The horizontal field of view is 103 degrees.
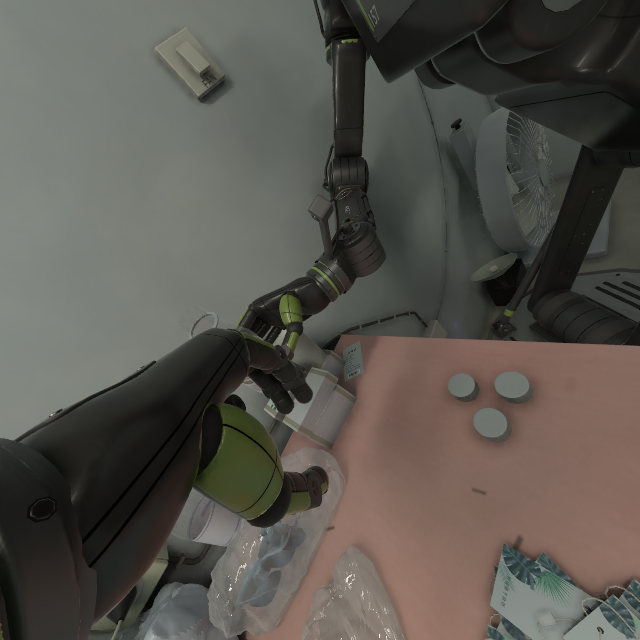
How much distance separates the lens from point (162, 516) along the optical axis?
0.063 meters

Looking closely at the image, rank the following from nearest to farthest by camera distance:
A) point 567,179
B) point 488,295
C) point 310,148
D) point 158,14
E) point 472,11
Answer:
point 472,11
point 158,14
point 310,148
point 488,295
point 567,179

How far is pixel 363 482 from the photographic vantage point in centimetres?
37.9

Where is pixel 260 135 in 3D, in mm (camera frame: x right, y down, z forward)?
(-130, -402, 552)

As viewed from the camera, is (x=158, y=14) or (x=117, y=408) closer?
(x=117, y=408)

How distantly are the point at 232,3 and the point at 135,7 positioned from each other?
0.206 metres

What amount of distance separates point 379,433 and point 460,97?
1.448 metres

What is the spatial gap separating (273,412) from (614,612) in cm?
42.2

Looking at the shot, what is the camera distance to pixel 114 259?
0.402m

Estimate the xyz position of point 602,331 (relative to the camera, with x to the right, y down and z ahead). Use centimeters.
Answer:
(66.8, 2.7, 59.9)

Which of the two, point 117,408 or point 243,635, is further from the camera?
point 243,635

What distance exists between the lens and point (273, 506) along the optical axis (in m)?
0.102

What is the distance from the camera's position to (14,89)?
1.126 ft

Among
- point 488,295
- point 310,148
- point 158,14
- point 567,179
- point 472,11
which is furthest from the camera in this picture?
point 567,179

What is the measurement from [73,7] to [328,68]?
1.725 feet

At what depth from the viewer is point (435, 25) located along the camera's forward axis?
0.276 metres

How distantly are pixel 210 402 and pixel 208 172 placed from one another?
0.534 metres

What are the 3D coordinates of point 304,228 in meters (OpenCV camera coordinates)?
(-0.038, -0.222, 0.614)

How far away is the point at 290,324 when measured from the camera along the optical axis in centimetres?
32.8

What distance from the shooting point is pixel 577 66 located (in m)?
0.313

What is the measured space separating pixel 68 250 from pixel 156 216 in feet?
0.436

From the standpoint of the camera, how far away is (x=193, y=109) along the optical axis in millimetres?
474

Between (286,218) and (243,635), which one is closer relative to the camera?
(243,635)
